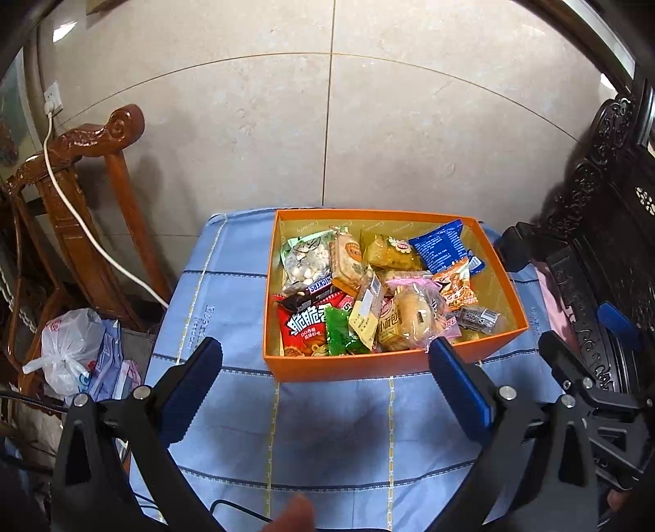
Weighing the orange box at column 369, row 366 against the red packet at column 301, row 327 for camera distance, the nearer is the orange box.
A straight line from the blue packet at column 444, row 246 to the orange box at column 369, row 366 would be 20.5cm long.
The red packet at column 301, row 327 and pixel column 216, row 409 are 16.6cm apart.
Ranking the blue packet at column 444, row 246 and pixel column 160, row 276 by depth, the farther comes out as pixel column 160, row 276.
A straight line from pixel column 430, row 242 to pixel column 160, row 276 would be 47.6cm long.
